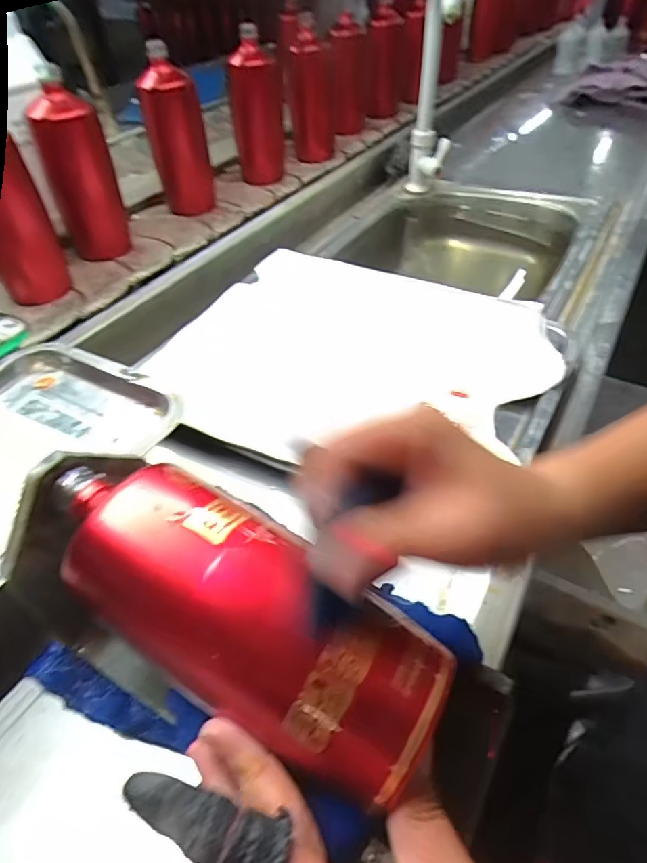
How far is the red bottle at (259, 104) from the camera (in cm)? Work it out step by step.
Edges: (246, 21), (264, 186)
Actual size ≈ 27.5 cm
Size in the image = √((264 - 246)² + (186 - 21)²) = 166 px
Focal length ≈ 510 px
Distance from the camera = focal length · actual size / size in the image = 510 · 27.5 / 166 = 84.5 cm
